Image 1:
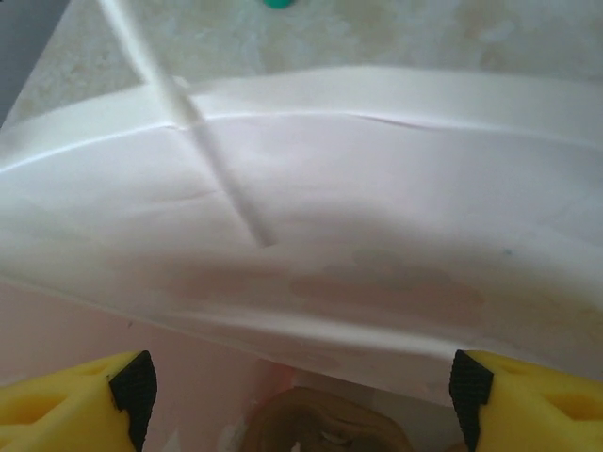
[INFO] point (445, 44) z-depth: 30.7 centimeters
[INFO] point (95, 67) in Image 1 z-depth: 44.3 centimeters
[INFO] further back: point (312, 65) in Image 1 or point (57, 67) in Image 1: point (57, 67) in Image 1
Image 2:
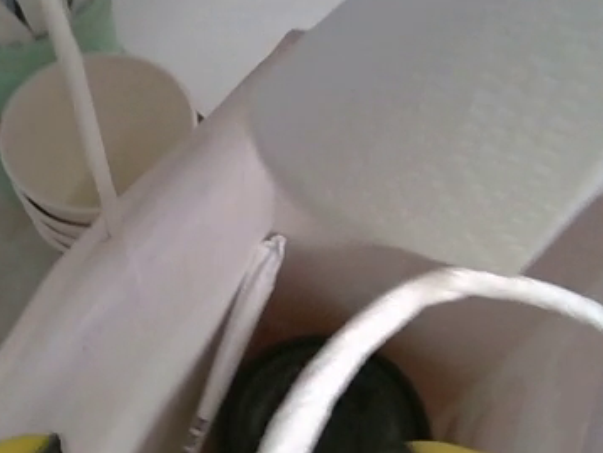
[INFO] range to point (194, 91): 44.7 centimeters
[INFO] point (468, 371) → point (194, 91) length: 26.3 centimeters
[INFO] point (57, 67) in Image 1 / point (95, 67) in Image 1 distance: 6.6 centimeters
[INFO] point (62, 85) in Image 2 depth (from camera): 29.7 centimeters
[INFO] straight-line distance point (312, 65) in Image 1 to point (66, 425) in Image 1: 34.2 centimeters
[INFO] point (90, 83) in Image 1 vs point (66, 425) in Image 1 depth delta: 38.0 centimeters
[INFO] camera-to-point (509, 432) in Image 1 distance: 7.0 centimeters
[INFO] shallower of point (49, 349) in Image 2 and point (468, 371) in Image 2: point (49, 349) in Image 2
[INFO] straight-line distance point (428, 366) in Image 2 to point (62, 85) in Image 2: 20.8 centimeters
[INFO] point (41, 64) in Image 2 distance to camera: 31.3 centimeters
